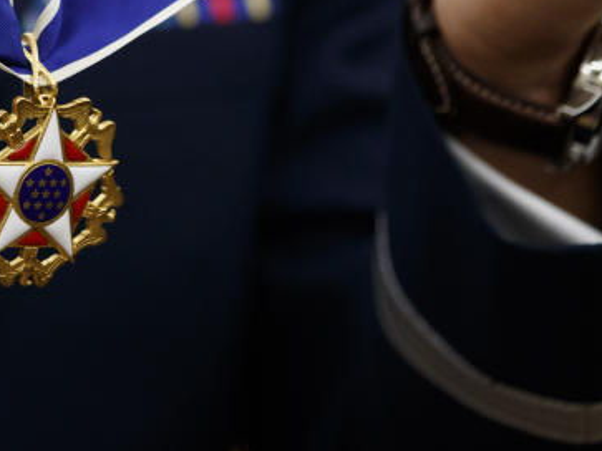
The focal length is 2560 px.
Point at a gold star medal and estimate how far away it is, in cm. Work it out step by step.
Pixel: (37, 183)
Edge pixels: (7, 286), (37, 40)
Apparent size = √((37 - 7)² + (286 - 40)²) = 248 px
Real size ≈ 7.7 cm
Distance = focal length × real size / apparent size = 2560 × 7.7 / 248 = 79.5 cm
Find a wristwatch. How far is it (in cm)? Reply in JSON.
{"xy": [511, 111], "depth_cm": 88.5}
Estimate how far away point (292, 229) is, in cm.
104.9
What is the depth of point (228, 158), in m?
1.01
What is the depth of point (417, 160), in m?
0.89
